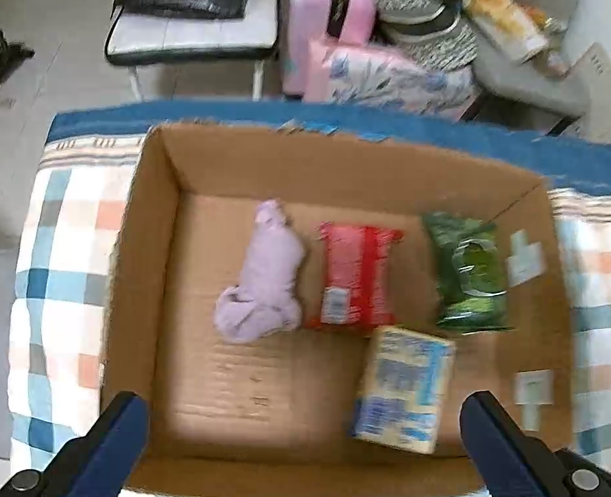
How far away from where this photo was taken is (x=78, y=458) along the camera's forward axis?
0.070 meters

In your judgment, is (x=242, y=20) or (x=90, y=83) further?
(x=90, y=83)

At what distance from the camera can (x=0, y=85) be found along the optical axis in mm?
1282

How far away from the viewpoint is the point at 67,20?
1.439 metres

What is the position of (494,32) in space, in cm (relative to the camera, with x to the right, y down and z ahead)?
(54.0, -63.0, 94.9)

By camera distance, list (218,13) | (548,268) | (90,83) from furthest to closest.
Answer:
1. (90,83)
2. (218,13)
3. (548,268)

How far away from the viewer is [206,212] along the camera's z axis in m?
0.377

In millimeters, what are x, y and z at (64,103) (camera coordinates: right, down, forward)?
(-915, -571, 1273)

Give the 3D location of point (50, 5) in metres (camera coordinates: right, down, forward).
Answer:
(-1.285, -1.272, 1.476)

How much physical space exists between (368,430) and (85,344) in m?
0.257

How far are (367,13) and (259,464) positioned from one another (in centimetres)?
104.9

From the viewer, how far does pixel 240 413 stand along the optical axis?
1.044 feet

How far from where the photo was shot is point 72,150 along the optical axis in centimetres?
38.8

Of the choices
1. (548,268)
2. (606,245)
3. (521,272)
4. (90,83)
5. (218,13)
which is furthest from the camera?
(90,83)

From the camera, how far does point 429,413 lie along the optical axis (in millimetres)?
289

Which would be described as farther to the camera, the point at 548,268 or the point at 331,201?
the point at 331,201

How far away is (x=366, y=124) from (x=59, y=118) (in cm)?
37.6

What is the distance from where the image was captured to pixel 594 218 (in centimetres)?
43.7

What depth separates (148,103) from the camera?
424mm

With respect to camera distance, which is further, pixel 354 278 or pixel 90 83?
pixel 90 83

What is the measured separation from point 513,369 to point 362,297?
0.166m

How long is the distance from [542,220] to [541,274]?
0.049 m

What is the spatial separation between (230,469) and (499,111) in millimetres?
1447
